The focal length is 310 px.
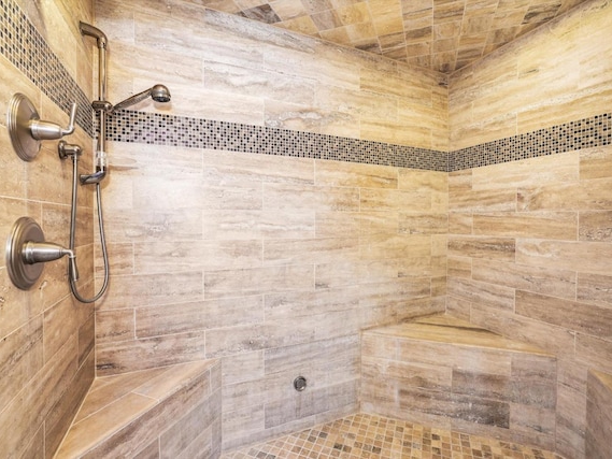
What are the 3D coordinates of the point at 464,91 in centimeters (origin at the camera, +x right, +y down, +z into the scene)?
(126, -110, 244)

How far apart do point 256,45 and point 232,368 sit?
1.98 meters

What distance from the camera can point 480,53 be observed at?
2.23 metres

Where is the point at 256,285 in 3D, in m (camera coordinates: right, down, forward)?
(-0.31, 0.35, 1.97)

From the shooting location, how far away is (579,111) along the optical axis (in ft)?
5.68

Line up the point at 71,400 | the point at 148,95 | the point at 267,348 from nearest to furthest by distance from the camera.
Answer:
the point at 71,400 → the point at 148,95 → the point at 267,348

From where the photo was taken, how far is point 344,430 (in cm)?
205

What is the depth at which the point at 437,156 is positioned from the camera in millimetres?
2529

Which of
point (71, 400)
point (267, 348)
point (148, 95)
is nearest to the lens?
point (71, 400)

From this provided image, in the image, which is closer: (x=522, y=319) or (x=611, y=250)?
(x=611, y=250)

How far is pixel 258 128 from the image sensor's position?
1.96 metres

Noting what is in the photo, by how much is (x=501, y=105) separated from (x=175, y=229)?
2.34m

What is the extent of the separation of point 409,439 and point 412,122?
2226 mm

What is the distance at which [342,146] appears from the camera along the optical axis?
2178mm

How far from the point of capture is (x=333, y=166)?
7.06ft

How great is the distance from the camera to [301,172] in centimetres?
206

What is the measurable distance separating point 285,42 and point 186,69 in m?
0.65

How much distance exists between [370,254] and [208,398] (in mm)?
1371

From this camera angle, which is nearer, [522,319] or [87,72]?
[87,72]

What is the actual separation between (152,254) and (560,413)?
2.55 m

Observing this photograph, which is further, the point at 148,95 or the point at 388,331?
the point at 388,331

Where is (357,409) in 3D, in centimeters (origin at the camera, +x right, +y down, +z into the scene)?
(37, 128, 222)

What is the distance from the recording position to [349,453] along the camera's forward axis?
184 cm
